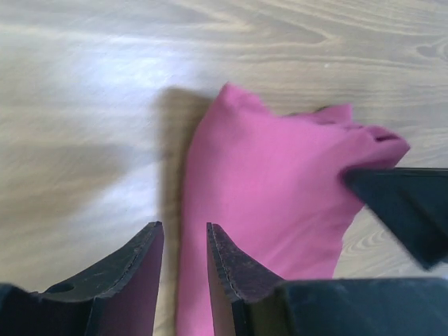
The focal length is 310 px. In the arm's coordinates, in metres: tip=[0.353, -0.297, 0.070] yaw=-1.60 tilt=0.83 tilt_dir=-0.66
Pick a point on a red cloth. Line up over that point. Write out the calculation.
Red cloth: at (263, 174)
Going straight down, the gripper lands at: (139, 203)
Error right in the image ≈ 0.070 m
Error up in the image ≈ 0.016 m
Image right, in the arm's axes = (cos(yaw), sin(yaw)) = (cos(-1.60), sin(-1.60)) = (-0.029, -1.000)
Image up, in the arm's axes = (-sin(yaw), cos(yaw)) = (1.000, -0.029)
Move = error right × image right + error up × image up = 0.070 × (-0.029, -1.000) + 0.016 × (1.000, -0.029) = (0.014, -0.070) m
Goal = tip + move = (0.353, -0.297) + (0.014, -0.070) = (0.367, -0.367) m
Length of the move = √(0.014² + (-0.070)²) = 0.071 m
Lined up before moving (within 0.02 m)? 0.071 ≥ 0.02, so no
